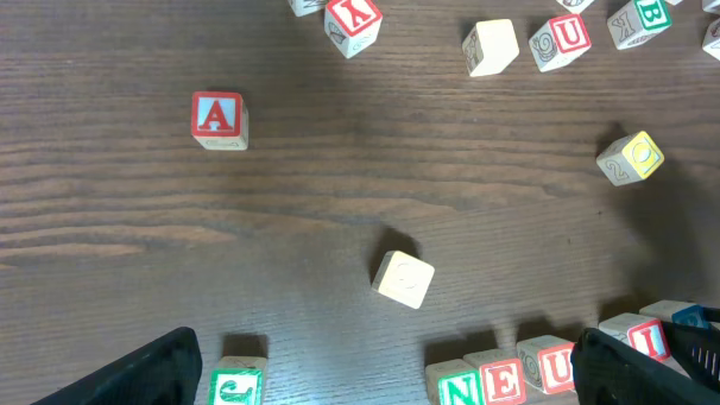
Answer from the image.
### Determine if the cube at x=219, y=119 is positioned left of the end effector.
yes

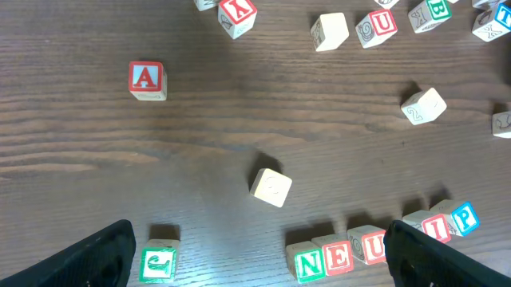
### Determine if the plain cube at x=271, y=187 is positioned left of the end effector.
no

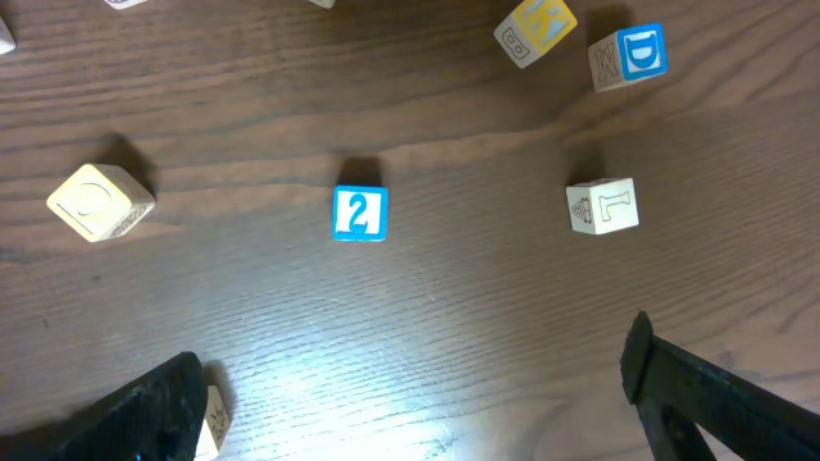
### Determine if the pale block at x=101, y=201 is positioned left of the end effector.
yes

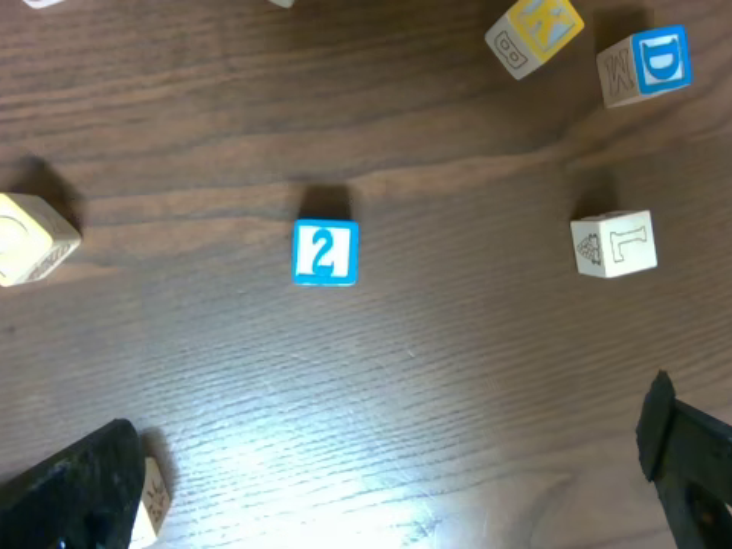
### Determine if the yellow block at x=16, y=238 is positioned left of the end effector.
yes

